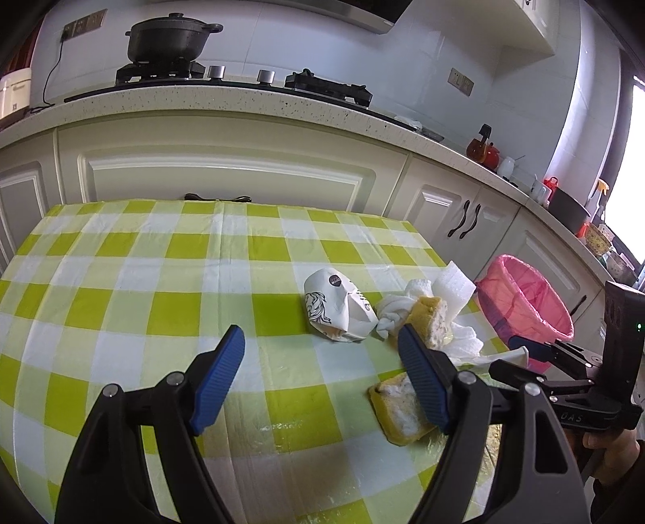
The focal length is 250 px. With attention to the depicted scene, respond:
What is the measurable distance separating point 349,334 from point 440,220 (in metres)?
0.525

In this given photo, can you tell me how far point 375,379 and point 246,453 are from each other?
143 mm

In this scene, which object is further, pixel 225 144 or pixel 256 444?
pixel 225 144

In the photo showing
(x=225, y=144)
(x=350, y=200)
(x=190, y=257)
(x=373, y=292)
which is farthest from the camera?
(x=350, y=200)

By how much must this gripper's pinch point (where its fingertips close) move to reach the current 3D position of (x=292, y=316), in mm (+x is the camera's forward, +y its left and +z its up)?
(134, 31, -20)

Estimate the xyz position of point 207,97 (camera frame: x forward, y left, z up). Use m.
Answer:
(0.282, 0.170, 0.252)

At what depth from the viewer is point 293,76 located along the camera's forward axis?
489mm

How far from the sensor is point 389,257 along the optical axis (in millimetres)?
411

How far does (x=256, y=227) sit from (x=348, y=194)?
0.223 m

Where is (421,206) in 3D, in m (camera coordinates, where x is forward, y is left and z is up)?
(0.581, -0.251, 0.148)

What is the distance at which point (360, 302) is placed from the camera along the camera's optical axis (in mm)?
250

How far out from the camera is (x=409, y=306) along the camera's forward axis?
0.253 metres

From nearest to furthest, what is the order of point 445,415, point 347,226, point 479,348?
point 445,415, point 479,348, point 347,226

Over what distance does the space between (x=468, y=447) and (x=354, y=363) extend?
19.8 cm

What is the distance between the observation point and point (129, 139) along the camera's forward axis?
0.291m

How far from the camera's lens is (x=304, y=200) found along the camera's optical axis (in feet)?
1.597

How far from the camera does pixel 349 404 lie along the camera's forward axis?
0.201m

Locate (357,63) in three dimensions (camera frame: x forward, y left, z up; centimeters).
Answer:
(74.3, -14.3, 80.5)

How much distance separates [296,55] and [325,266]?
2.806ft

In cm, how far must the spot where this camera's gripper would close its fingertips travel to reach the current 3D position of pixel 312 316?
10.0

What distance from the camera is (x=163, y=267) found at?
260 millimetres

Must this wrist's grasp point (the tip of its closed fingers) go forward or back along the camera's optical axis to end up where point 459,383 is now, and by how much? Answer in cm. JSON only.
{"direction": "back", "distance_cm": 5.9}

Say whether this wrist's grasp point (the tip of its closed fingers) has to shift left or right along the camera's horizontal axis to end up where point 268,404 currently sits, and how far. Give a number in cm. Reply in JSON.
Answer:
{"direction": "left", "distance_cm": 4.4}

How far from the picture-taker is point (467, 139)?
1075 millimetres

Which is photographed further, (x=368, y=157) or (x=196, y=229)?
(x=368, y=157)

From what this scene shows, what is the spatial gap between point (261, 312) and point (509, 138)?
4.407ft

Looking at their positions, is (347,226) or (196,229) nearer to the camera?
(196,229)
